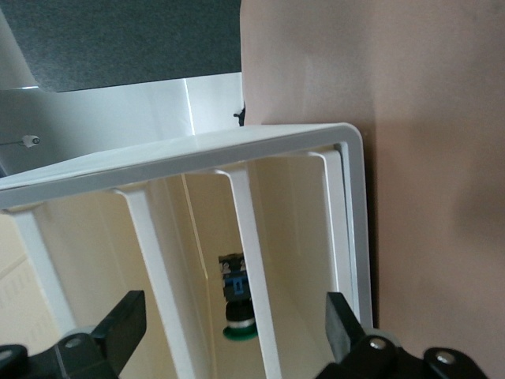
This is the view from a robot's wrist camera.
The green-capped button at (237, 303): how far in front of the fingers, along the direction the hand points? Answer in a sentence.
Projected onto the approach axis, the distance from the fingertips to the green-capped button at (237, 303) comes to 126 millimetres.

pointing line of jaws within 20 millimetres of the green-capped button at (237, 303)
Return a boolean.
False

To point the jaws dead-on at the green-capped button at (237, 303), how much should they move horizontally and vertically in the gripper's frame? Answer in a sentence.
The alignment correction needed for the green-capped button at (237, 303) in the end effector's frame is 7 millimetres left and 56 millimetres down.

